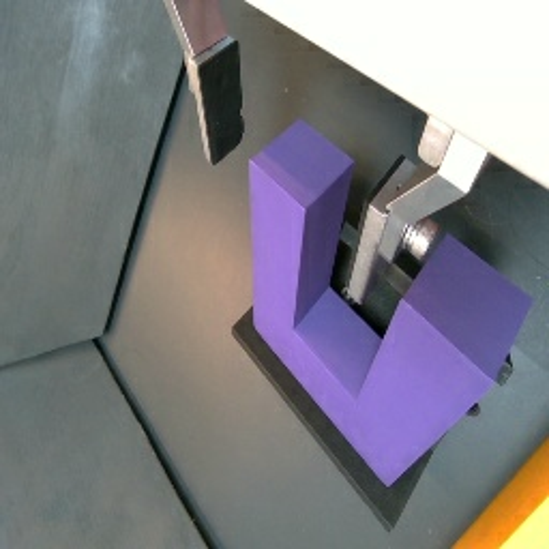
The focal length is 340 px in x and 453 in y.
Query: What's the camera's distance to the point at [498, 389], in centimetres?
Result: Its depth is about 16.9 centimetres.
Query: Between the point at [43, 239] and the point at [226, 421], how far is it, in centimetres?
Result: approx 20.9 centimetres
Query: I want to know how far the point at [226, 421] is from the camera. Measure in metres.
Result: The camera is 0.268 metres from the point at [226, 421].
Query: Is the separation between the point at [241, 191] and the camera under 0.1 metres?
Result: no
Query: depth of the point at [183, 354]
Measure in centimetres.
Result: Approximately 29.2 centimetres.
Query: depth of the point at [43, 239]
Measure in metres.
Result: About 0.305 metres.
